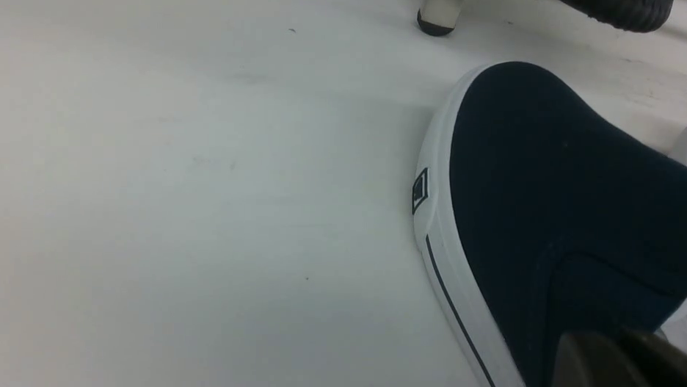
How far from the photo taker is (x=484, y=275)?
22.8cm

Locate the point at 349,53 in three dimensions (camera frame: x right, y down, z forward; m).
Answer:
(0.003, -0.073, 0.349)

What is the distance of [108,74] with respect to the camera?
0.292 meters

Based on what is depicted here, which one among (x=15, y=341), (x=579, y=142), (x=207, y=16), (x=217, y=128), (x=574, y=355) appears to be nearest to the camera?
(x=574, y=355)

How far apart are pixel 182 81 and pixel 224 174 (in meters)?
0.058

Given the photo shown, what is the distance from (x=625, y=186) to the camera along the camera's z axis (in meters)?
0.218

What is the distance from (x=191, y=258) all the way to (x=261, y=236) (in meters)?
0.028

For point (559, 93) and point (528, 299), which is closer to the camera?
point (528, 299)

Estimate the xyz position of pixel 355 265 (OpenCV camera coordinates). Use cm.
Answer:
(0.5, 2.8, 25.5)

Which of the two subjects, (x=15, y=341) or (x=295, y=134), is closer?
(x=15, y=341)

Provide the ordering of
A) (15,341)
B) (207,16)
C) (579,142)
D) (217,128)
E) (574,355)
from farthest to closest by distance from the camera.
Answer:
(207,16), (217,128), (579,142), (15,341), (574,355)

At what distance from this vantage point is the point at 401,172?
0.976ft

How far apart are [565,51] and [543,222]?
218mm

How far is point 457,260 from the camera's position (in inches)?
9.43

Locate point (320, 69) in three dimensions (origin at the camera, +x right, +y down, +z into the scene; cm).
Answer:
(-1.1, -6.2, 33.3)

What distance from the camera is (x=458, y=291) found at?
0.239 m

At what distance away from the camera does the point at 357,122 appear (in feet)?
1.028

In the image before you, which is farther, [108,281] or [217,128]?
[217,128]

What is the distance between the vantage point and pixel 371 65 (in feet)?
1.140

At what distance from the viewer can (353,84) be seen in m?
0.333

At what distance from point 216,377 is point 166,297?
0.034 metres

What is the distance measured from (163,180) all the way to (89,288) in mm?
55

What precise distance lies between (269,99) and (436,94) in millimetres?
91
